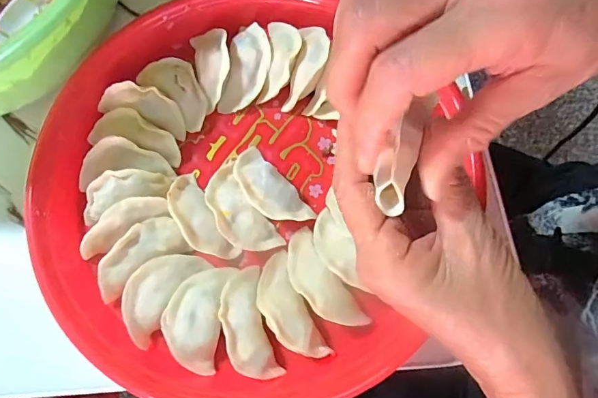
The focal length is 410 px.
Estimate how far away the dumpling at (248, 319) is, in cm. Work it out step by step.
Edges: (238, 271), (265, 380)
True size ≈ 7.5 cm
Size in pixels = √((265 - 238)² + (380 - 271)²) = 112 px
Depth = focal length · true size / size in pixels = 410 · 7.5 / 112 = 27.5 cm
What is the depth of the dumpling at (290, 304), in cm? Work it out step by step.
Edges: (273, 254), (320, 358)
True size ≈ 7.6 cm
Size in pixels = √((320 - 273)² + (358 - 254)²) = 114 px
Depth = focal length · true size / size in pixels = 410 · 7.6 / 114 = 27.3 cm
